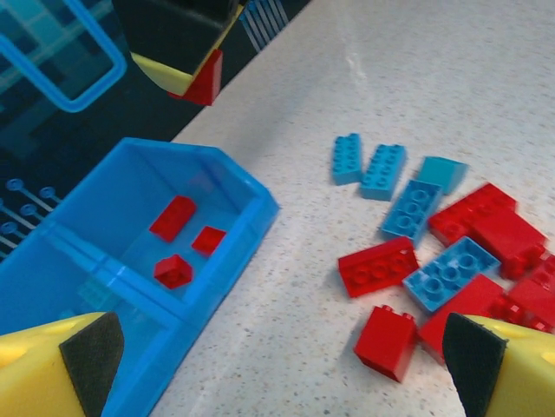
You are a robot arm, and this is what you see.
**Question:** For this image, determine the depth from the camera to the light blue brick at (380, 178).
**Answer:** 34.6 cm

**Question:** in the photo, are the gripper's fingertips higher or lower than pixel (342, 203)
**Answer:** lower

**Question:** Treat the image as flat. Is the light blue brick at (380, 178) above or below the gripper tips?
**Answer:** above

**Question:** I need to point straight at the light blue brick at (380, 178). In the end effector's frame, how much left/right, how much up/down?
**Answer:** right: 9.9 cm; down: 5.8 cm

